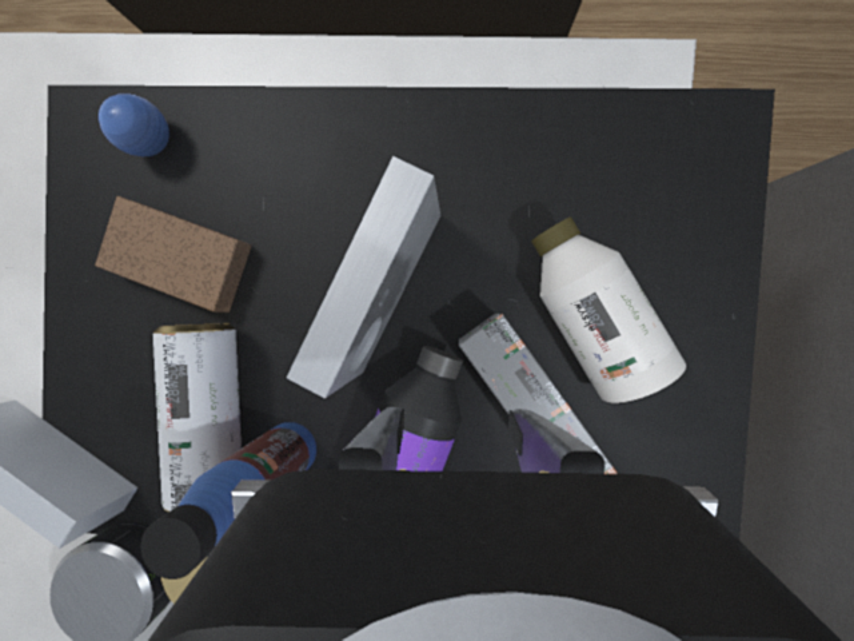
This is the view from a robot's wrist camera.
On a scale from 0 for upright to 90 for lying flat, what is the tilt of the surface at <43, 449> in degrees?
Around 0°

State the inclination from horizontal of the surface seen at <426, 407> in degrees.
Around 33°

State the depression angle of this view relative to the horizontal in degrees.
Around 85°

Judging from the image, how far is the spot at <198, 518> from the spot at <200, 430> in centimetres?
Around 9.6 cm

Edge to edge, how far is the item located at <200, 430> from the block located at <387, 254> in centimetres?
Around 7.1 cm

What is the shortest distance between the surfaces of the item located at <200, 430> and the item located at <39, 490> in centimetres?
Around 5.2 cm

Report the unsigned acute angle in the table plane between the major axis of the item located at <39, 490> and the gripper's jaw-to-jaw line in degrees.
Around 33°

